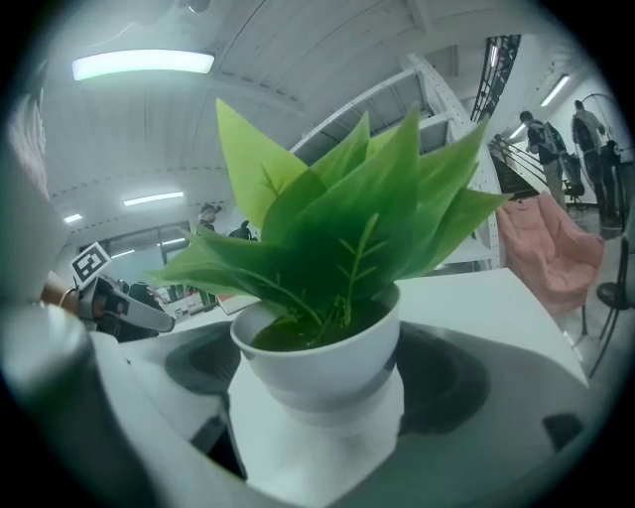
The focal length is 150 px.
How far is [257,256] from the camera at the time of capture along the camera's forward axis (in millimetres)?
65

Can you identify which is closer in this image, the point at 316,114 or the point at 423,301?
the point at 423,301

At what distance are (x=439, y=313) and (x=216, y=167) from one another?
3565mm

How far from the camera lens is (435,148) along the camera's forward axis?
3.018ft

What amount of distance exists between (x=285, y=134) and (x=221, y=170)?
1.52 metres

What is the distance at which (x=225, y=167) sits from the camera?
8.257 ft

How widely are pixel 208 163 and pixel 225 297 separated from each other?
3.08 meters

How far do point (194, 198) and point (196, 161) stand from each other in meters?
1.46

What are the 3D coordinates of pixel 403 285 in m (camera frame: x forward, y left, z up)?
(0.291, -0.186, -0.072)

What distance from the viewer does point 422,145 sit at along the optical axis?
0.86 m

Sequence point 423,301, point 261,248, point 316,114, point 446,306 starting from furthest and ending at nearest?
point 316,114, point 423,301, point 446,306, point 261,248

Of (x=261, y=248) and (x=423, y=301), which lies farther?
(x=423, y=301)

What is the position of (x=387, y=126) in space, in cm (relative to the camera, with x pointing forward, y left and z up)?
(115.0, -70.9, 125.9)

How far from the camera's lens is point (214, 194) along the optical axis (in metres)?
3.30

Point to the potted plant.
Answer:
(316, 358)

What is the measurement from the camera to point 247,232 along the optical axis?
0.95m

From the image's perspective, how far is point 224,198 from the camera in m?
3.70

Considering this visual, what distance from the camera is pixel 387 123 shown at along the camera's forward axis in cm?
110.3
